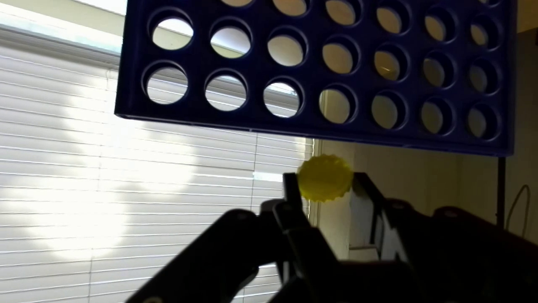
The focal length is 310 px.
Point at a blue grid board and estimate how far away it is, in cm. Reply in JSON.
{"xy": [258, 18], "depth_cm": 19.3}
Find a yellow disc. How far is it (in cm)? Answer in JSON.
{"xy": [324, 173], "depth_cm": 16.0}
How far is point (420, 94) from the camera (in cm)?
21.0
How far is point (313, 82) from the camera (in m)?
0.20
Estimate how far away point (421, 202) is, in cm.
104.8
